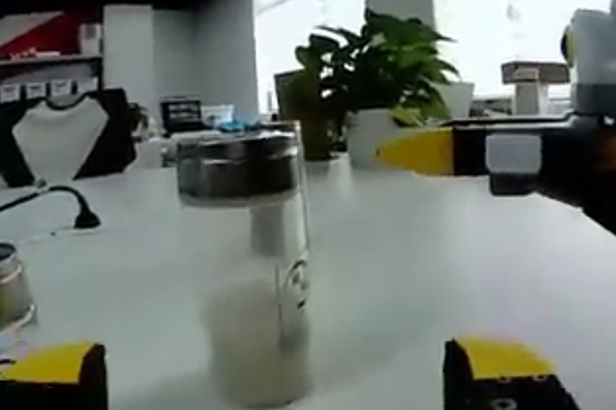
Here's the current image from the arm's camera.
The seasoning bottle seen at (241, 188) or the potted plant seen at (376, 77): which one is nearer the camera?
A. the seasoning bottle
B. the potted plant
A.

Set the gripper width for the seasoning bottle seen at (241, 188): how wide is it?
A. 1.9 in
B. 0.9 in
A.

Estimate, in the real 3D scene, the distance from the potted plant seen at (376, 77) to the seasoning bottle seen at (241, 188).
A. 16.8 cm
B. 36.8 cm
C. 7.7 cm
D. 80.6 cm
D.

